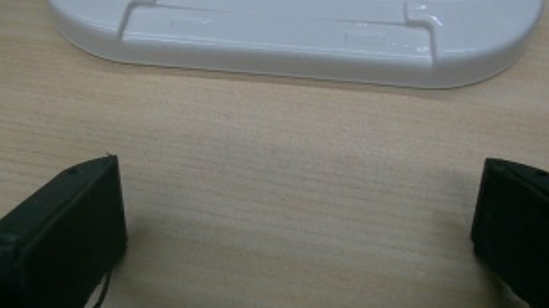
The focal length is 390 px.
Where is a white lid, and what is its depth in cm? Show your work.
Location: (404, 8)
Edges: (51, 9), (540, 9)
Span in pixels = 540 - 51 = 489 px
Real span ≈ 15.4 cm
Distance from the camera = focal length * real span / span in pixels = 390 * 15.4 / 489 = 12.3 cm
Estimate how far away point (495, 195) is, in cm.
7.8
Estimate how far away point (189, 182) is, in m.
0.110
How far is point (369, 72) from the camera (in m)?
0.120
